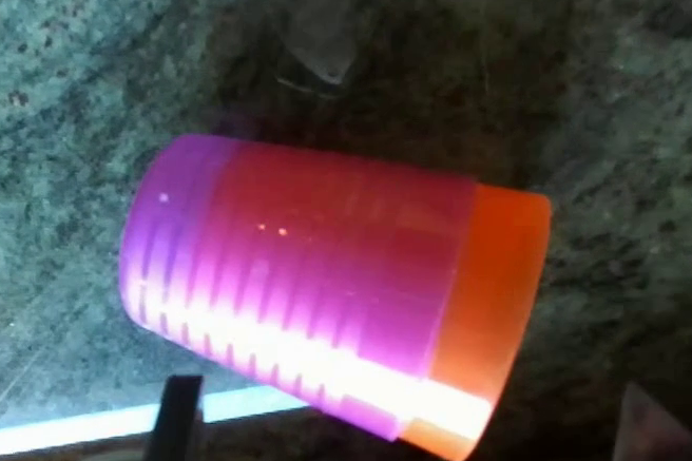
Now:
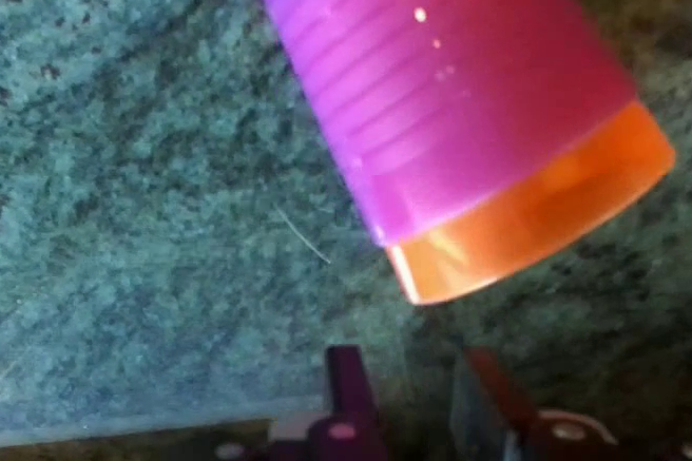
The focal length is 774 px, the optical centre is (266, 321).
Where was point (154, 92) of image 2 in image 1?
[123, 111]
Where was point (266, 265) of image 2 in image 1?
hidden
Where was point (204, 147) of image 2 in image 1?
hidden
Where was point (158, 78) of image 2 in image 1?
[126, 97]
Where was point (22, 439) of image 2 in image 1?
[30, 455]
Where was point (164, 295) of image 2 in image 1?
hidden
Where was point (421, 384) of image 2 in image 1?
hidden
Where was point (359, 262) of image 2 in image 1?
hidden
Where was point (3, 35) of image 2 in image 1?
out of view
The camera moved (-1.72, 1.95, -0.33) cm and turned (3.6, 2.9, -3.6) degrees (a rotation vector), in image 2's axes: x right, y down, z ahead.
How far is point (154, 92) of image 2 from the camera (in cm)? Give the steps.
Match in image 1: (123, 111)
Lens distortion: small
Corrected for the turn = (123, 111) rotated by (-3.6, -2.9, 3.6) degrees = (97, 151)
Shift in y = 151 - 92 = 59 px
Pixels from centre = 151 - 321 = -170 px
Depth = (focal length · move down - pixels from centre · move ahead) / shift = (774 · 1.95 - (-170) · (-0.33)) / 59 = (1509.3 - 56.1) / 59 = 1453.2 / 59 = 24.6 cm
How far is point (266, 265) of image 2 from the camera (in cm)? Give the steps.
Match in image 1: hidden, so can't triangulate
Depth ≈ 26.4 cm
